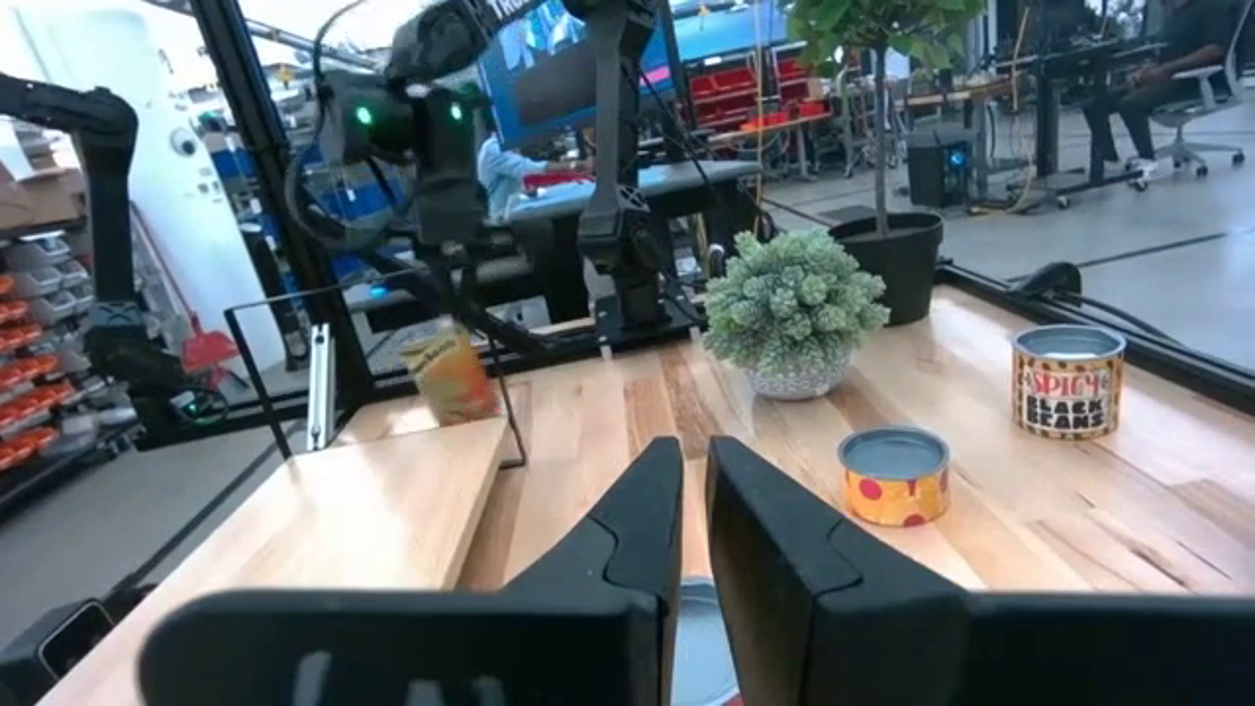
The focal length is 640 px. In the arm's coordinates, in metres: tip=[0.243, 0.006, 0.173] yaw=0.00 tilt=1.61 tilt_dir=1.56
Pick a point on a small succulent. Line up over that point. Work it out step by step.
Small succulent: pixel (795, 312)
Spot straight below the gripper: below the picture
Offset right in the picture ≈ 0.097 m
Offset up in the picture ≈ 0.374 m
Picture right, in the arm's axes = (cos(yaw), sin(yaw)) = (cos(0.00), sin(0.00)) = (1.000, 0.000)
Picture up, in the arm's axes = (-sin(yaw), cos(yaw)) = (0.000, 1.000)
Move = offset right × picture right + offset up × picture up = 0.097 × (1.000, 0.000) + 0.374 × (0.000, 1.000) = (0.097, 0.374) m
New position = tip + move = (0.243, 0.006) + (0.097, 0.374) = (0.340, 0.380) m
Length of the move = √(0.097² + 0.374²) = 0.386 m
Lined up to begin with (within 0.02 m)? 0.386 ≥ 0.02, so no
